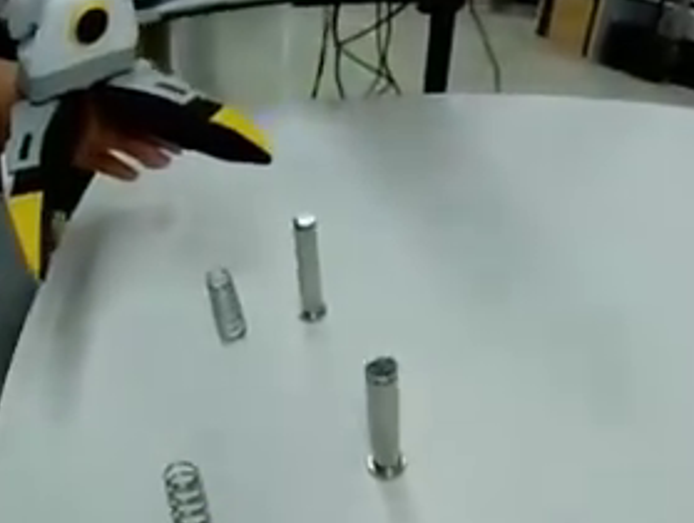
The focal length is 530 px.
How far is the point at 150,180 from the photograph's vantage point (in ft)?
1.563

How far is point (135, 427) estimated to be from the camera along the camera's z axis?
23.5 cm

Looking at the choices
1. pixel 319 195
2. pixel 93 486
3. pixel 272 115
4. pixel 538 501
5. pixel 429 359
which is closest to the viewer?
pixel 538 501

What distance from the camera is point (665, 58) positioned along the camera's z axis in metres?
3.821

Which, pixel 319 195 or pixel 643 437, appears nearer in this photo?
pixel 643 437

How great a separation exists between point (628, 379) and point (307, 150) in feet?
1.203

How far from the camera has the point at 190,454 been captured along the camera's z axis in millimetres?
220

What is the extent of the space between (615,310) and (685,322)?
46 mm

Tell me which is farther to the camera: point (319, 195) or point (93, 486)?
point (319, 195)

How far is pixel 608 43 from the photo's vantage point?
4048 millimetres

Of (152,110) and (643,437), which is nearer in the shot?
(643,437)

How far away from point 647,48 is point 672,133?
430.7 centimetres

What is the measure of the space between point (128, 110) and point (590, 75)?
4166mm

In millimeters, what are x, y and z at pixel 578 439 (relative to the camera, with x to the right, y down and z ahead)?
(100, 79, 206)

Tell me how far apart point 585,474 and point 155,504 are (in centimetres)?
18.6

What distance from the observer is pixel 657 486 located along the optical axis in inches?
7.01

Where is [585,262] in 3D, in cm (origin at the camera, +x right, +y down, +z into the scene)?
(15.8, -0.2, 32.7)

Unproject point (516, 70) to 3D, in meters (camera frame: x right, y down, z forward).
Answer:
(1.136, -1.425, 3.552)

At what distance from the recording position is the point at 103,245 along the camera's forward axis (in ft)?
1.271

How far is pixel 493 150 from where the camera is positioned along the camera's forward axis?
0.498 m

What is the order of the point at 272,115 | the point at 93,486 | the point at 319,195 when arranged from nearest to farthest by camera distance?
the point at 93,486 < the point at 319,195 < the point at 272,115

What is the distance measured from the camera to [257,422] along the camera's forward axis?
0.765 ft

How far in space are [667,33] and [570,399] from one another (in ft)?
16.235
